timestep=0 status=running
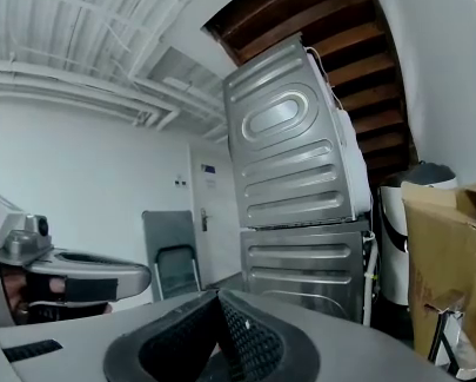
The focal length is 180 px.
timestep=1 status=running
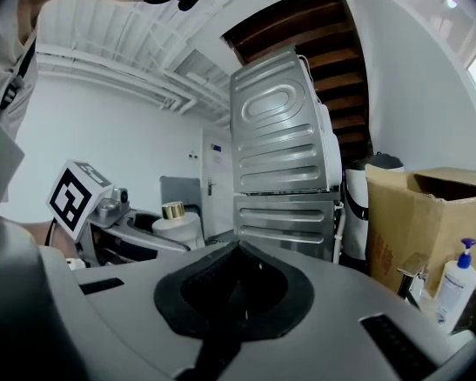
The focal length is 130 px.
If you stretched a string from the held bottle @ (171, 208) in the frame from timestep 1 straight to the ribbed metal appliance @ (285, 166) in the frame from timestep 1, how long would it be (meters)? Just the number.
0.50

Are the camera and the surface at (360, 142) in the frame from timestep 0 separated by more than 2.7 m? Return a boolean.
false

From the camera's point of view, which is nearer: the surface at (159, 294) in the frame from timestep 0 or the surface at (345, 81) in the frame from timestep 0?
surface at (345, 81) in the frame from timestep 0

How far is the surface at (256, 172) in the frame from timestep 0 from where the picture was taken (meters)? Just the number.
0.76

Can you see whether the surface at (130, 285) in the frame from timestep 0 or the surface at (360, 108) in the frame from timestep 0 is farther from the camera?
surface at (360, 108) in the frame from timestep 0

